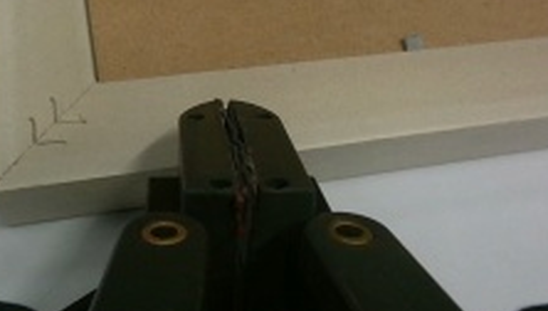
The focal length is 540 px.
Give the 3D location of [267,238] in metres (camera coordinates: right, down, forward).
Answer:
(-0.001, 0.012, 0.082)

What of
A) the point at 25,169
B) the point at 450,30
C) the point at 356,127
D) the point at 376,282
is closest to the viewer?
the point at 376,282

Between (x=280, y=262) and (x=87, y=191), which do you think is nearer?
(x=280, y=262)

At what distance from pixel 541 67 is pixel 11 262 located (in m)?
0.168

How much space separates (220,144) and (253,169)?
0.012 metres

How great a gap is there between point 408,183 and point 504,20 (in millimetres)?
87

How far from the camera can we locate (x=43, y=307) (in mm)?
131

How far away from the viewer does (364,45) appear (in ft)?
0.650

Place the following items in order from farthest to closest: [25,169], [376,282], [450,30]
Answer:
[450,30]
[25,169]
[376,282]

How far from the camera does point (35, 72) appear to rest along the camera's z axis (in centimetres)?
13.9

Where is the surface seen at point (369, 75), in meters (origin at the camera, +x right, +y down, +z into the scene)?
(0.027, -0.024, 0.166)

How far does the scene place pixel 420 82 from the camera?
169mm

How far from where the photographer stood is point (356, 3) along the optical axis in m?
0.207

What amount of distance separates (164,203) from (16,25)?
0.094m

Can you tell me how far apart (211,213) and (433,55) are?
118 millimetres

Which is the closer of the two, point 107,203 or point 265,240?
point 265,240

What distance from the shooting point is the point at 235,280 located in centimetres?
8.3

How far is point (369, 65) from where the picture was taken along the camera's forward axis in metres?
0.169

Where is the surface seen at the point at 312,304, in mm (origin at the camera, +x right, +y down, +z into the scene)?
(5, 20, 76)

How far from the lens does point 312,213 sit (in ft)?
0.272

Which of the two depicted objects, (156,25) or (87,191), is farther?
(156,25)

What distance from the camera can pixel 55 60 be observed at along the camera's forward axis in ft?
0.470
